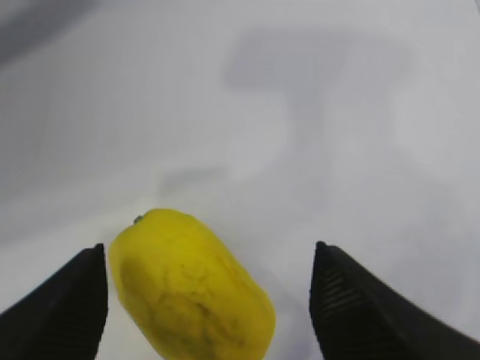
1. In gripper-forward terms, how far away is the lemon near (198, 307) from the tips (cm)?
0.8 cm
